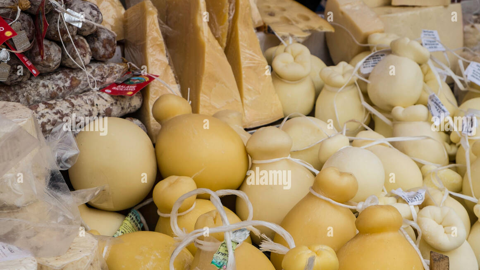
the red tag with text seen at (129, 85) major axis length	0.1 m.
viewer distance to the red tag with text seen at (129, 85)	1.2 m.
